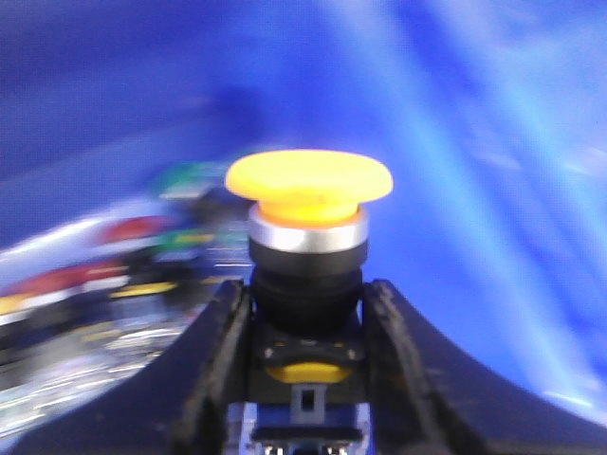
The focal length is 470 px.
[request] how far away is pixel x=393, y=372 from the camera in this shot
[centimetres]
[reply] The depth is 8.8 centimetres.
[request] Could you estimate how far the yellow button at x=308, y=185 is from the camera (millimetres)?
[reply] Its depth is about 99 millimetres.
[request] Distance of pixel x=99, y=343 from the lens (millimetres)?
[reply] Roughly 289 millimetres.
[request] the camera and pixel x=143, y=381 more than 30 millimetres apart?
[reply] Yep.
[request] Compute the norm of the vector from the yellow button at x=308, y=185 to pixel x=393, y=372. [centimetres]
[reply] Looks like 4.0 centimetres.
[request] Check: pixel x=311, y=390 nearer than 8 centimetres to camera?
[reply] Nope.
